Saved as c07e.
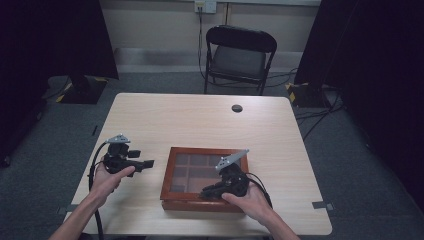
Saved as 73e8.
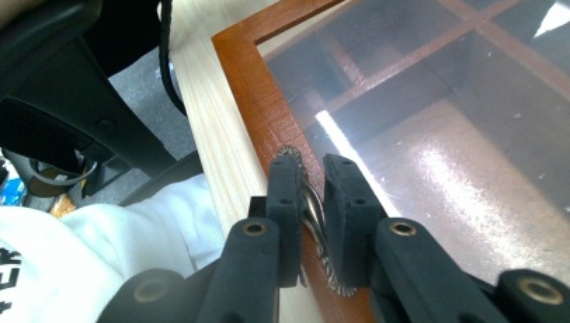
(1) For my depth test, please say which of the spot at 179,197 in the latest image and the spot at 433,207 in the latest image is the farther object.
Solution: The spot at 179,197 in the latest image
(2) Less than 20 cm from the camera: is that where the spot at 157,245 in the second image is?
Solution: No
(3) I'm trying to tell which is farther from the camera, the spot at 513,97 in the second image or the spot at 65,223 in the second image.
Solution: The spot at 65,223 in the second image
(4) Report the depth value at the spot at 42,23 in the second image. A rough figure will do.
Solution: About 28 cm
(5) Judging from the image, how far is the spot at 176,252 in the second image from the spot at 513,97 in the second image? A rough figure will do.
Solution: About 31 cm
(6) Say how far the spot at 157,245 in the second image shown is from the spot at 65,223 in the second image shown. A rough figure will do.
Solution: About 9 cm
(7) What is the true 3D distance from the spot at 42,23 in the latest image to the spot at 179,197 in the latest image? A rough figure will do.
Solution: About 21 cm
